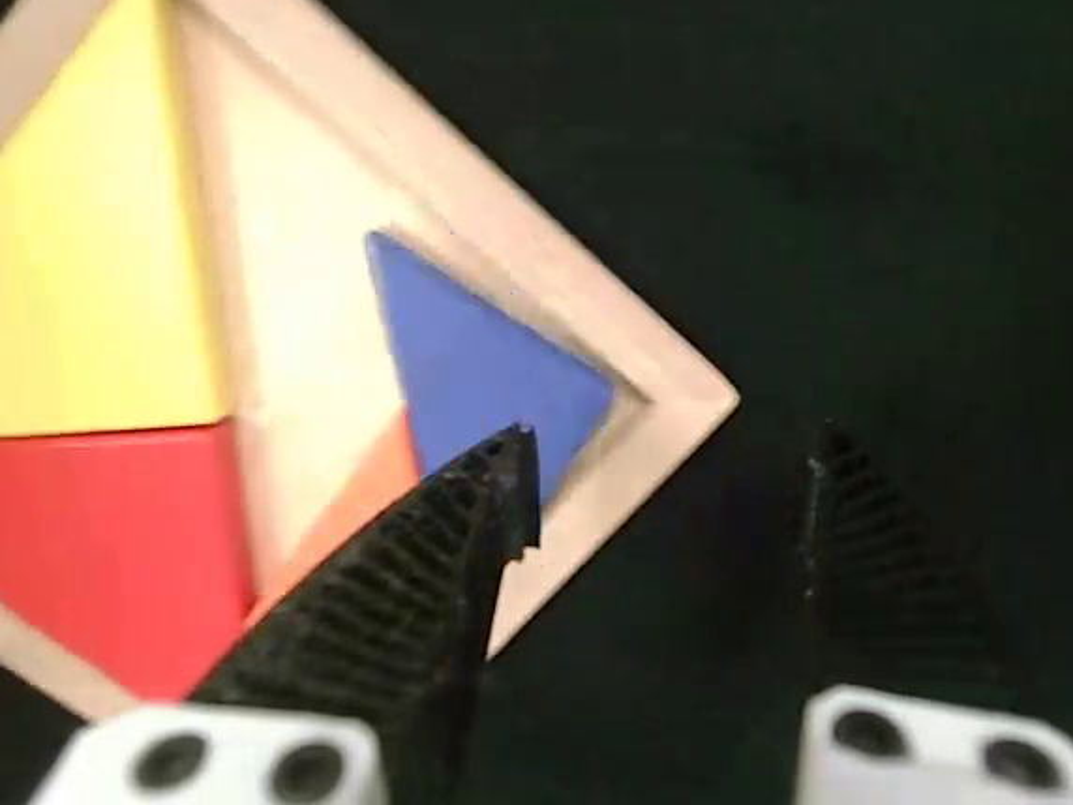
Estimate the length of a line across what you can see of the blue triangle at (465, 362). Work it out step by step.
True size ~ 2.8 cm
Endpoints: (412, 445), (499, 309)
Size in pixels = sqrt((499 - 412)**2 + (445 - 309)**2) = 161 px
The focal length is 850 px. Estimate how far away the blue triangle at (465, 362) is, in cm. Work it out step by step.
Depth = focal length * true size / size in pixels = 850 * 2.8 / 161 = 14.8 cm
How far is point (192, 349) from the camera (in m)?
0.14
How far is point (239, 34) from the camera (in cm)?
13.1
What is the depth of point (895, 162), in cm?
14.5
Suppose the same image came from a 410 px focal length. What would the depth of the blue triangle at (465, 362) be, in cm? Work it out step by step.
Depth = focal length * true size / size in pixels = 410 * 2.8 / 161 = 7.1 cm
